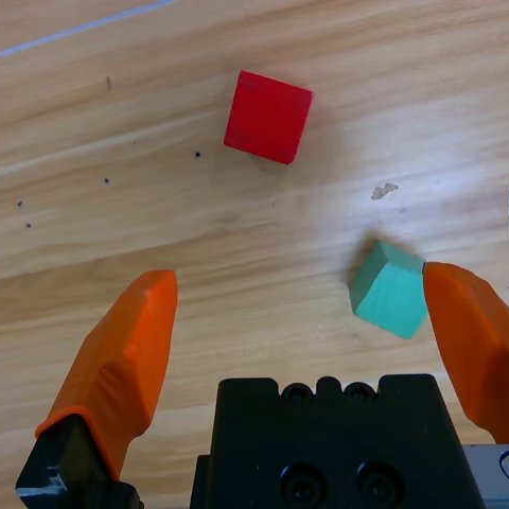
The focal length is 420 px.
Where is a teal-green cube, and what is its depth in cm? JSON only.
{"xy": [389, 290], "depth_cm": 24.9}
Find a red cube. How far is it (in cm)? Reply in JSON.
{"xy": [267, 118], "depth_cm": 22.1}
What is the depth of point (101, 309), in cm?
32.0
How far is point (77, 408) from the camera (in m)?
0.080
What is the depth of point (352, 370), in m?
0.319
